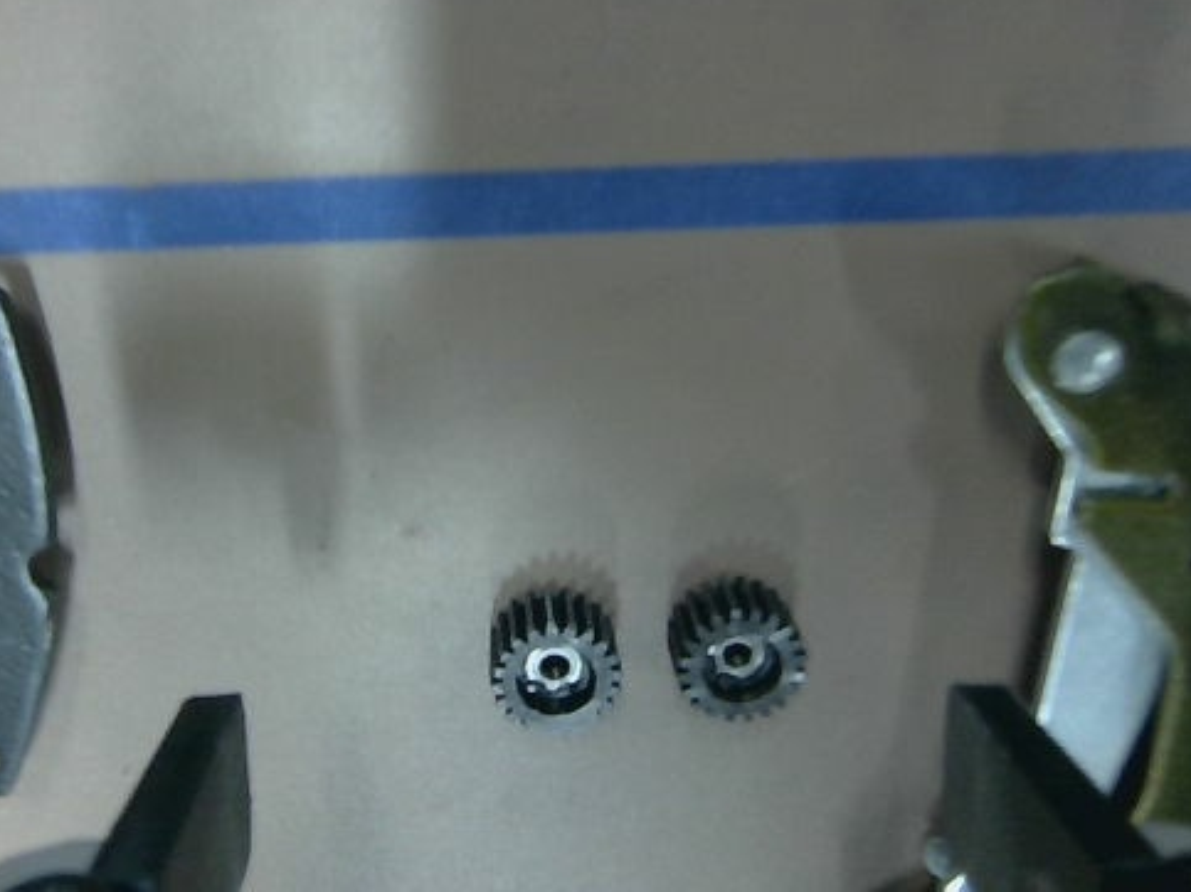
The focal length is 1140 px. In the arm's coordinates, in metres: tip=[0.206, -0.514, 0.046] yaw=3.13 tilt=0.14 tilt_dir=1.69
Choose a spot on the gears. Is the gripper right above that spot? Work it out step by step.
Gears: at (556, 649)
Where the gripper would land: (572, 610)
Offset right in the image ≈ -0.003 m
Offset up in the image ≈ -0.006 m
Image right, in the arm's axes = (cos(yaw), sin(yaw)) = (cos(3.13), sin(3.13)) = (-1.000, 0.012)
Image up, in the arm's axes = (-sin(yaw), cos(yaw)) = (-0.012, -1.000)
Move = offset right × image right + offset up × image up = -0.003 × (-1.000, 0.012) + (-0.006) × (-0.012, -1.000) = (0.003, 0.006) m
New position = tip + move = (0.206, -0.514) + (0.003, 0.006) = (0.209, -0.508) m
Length of the move = √(0.003² + 0.006²) = 0.007 m
Lined up (within 0.02 m)? 0.007 < 0.02, so yes
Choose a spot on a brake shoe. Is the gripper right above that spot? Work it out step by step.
Brake shoe: at (1157, 550)
Where the gripper would land: (572, 610)
Offset right in the image ≈ 0.088 m
Offset up in the image ≈ 0.014 m
Image right, in the arm's axes = (cos(yaw), sin(yaw)) = (cos(3.13), sin(3.13)) = (-1.000, 0.012)
Image up, in the arm's axes = (-sin(yaw), cos(yaw)) = (-0.012, -1.000)
Move = offset right × image right + offset up × image up = 0.088 × (-1.000, 0.012) + 0.014 × (-0.012, -1.000) = (-0.088, -0.013) m
New position = tip + move = (0.206, -0.514) + (-0.088, -0.013) = (0.118, -0.527) m
Length of the move = √((-0.088)² + (-0.013)²) = 0.089 m
Lined up (within 0.02 m)? 0.089 ≥ 0.02, so no
